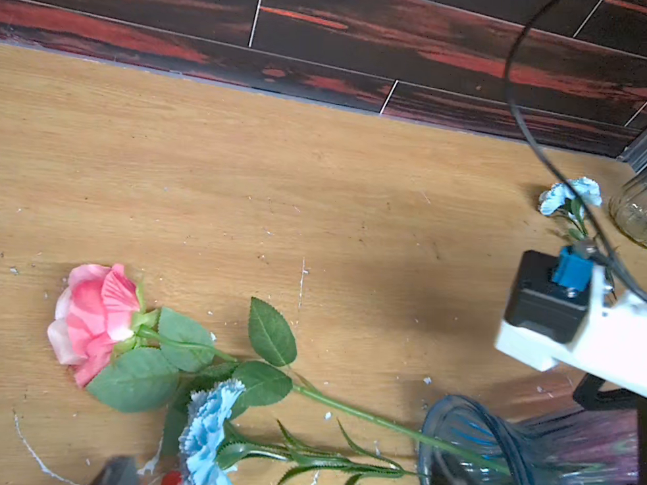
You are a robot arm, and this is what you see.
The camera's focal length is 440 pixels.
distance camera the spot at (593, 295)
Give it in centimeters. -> 22.5
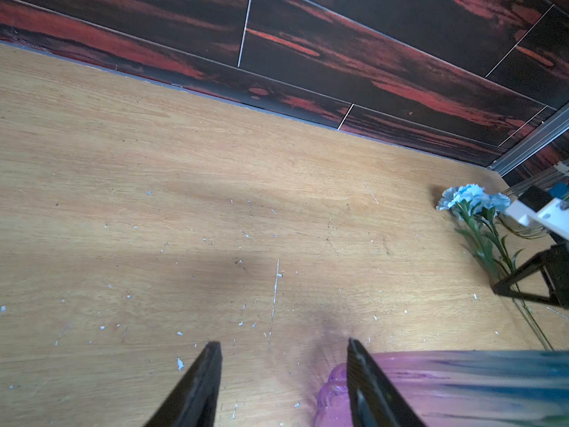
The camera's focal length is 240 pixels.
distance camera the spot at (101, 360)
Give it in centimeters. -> 16.5
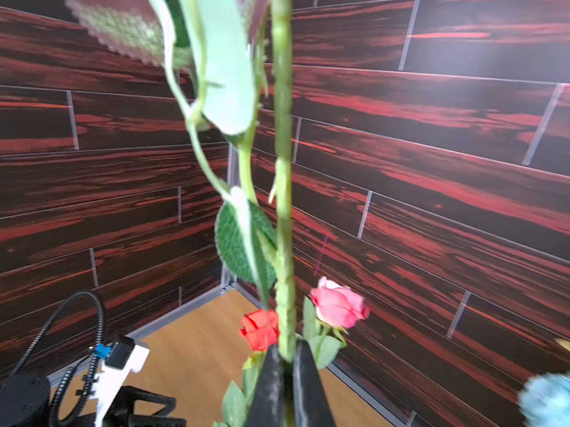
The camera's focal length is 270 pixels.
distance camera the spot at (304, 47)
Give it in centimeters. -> 62.4
